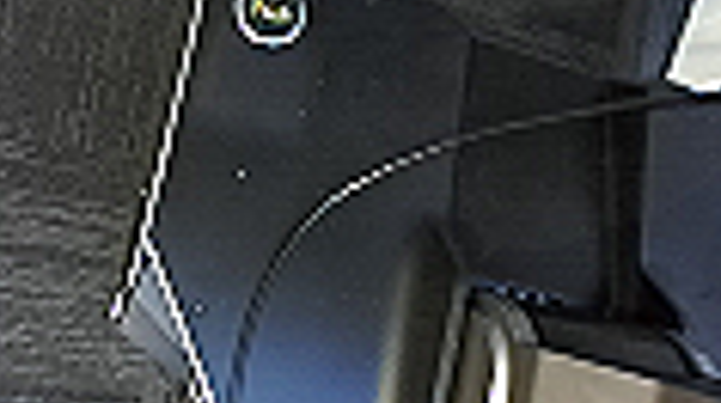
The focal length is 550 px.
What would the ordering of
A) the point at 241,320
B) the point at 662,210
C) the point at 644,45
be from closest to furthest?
1. the point at 241,320
2. the point at 662,210
3. the point at 644,45

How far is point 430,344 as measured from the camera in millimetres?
399

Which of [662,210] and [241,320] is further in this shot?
[662,210]

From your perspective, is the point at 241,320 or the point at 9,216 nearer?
the point at 241,320

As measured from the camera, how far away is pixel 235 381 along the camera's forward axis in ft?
1.230

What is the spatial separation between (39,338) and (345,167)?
0.439 metres

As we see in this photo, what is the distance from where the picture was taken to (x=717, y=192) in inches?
21.98

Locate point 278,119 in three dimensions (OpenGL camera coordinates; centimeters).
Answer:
(-6.4, 6.2, -42.2)

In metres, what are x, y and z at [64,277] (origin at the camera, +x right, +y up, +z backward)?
(-0.348, -0.089, -0.617)

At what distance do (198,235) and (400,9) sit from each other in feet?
0.837

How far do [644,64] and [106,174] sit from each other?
2.651 ft

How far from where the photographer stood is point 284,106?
426 millimetres

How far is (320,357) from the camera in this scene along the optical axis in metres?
0.396

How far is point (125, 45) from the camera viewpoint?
2.157ft

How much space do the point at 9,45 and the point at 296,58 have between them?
0.399 meters

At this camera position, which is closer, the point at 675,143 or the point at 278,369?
the point at 278,369

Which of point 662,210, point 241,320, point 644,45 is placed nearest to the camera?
point 241,320

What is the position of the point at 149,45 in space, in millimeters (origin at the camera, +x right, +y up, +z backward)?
(-256, 188, -666)

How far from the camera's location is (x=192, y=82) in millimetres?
405

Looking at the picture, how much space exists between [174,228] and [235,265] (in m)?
0.050

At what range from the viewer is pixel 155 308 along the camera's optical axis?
14.92 inches

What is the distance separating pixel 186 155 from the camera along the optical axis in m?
0.394

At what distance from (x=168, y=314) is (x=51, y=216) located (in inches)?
13.16
